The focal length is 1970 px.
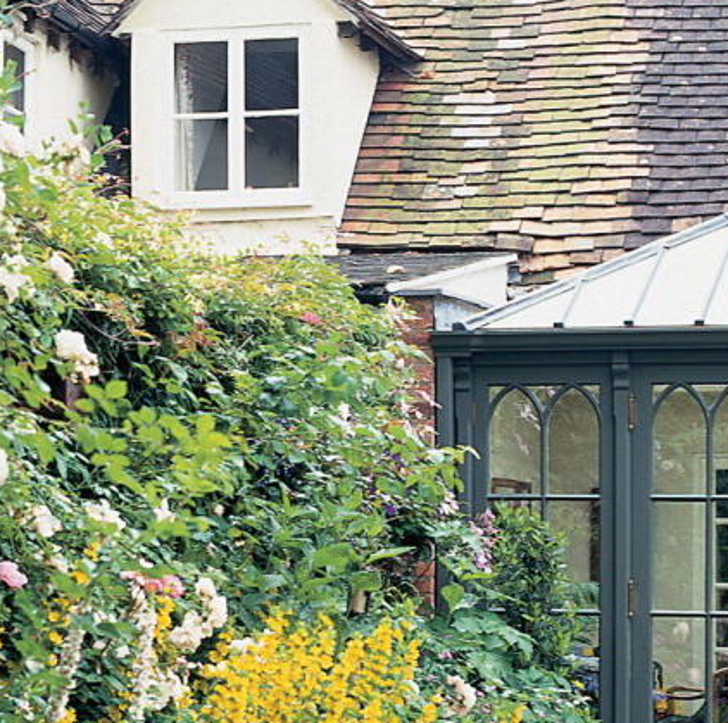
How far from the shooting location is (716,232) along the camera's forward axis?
40.5 ft

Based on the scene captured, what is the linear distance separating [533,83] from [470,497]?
526 cm

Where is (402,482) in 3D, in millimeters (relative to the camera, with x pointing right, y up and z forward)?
(195, -609, 9956)

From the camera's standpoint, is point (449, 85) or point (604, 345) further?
point (449, 85)

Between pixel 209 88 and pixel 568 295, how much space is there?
5.14 metres

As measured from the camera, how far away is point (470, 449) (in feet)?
35.9

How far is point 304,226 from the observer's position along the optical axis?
603 inches

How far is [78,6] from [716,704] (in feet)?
26.2

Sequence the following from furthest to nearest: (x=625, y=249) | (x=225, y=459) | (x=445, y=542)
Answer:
(x=625, y=249) > (x=445, y=542) > (x=225, y=459)

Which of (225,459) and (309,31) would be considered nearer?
(225,459)

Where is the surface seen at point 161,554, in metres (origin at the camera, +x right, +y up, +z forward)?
(-0.70, -0.67, 6.89)

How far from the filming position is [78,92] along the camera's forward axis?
53.5 ft

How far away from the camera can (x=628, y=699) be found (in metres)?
11.2

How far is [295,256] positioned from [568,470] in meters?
2.36

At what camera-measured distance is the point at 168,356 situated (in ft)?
27.3

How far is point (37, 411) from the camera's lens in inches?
294

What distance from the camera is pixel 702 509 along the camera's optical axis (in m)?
11.3

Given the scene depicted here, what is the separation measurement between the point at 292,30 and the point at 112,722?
32.2 feet

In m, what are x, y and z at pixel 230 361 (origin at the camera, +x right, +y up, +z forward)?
(-0.60, 0.00, 8.94)

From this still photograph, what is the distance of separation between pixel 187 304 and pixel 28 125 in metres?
7.51

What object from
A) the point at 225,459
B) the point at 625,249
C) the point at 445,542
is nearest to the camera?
the point at 225,459

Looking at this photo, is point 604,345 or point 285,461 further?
point 604,345

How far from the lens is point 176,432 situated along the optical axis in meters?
6.55
